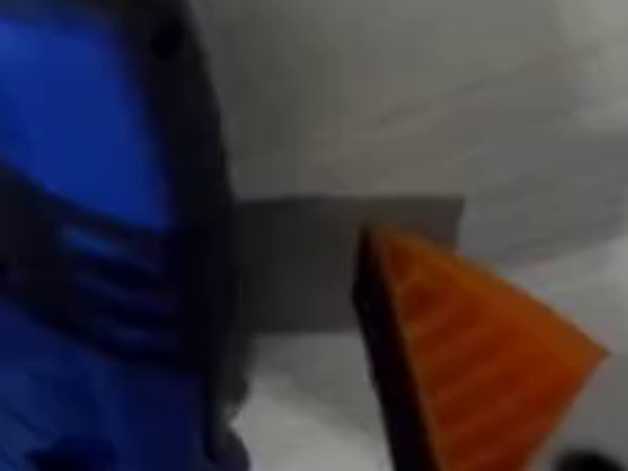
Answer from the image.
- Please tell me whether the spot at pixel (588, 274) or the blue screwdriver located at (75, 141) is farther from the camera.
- The spot at pixel (588, 274).
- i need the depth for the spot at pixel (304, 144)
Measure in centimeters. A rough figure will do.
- 19 cm.
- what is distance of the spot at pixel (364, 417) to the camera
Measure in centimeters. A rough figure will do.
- 24 cm.
